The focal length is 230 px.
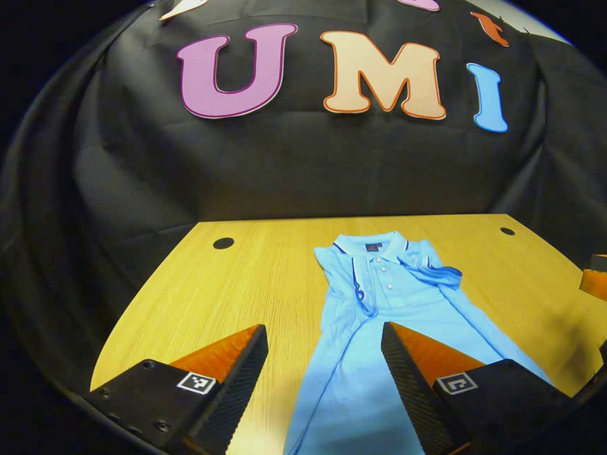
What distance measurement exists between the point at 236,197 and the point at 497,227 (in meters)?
0.787

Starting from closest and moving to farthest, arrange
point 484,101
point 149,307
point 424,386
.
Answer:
point 424,386 < point 149,307 < point 484,101

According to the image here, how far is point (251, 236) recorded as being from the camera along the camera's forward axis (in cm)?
55.8

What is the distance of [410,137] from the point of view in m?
0.485

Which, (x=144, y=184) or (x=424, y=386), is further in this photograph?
(x=144, y=184)

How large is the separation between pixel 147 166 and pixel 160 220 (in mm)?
190

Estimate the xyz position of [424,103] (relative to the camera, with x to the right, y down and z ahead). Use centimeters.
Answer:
(29.2, -36.1, 43.3)

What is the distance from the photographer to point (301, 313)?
0.329 metres

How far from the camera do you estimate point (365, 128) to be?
1.581 ft

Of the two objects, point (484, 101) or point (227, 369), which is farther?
point (484, 101)

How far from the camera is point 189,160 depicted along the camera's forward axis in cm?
52.5

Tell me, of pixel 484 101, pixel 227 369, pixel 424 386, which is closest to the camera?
pixel 424 386

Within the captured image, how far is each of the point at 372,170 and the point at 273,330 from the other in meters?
0.469

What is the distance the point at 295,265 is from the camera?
44.2cm

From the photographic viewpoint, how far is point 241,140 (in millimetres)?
503

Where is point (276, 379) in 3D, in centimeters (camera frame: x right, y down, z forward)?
(-4.1, 21.5, 22.5)

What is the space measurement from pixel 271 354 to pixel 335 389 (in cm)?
10.2

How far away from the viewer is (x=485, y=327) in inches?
9.08

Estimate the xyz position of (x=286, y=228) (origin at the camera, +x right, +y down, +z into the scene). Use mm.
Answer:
(-43, 4, 583)

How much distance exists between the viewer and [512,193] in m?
0.545

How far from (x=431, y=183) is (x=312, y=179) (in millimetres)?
333

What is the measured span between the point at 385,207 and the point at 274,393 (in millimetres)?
565
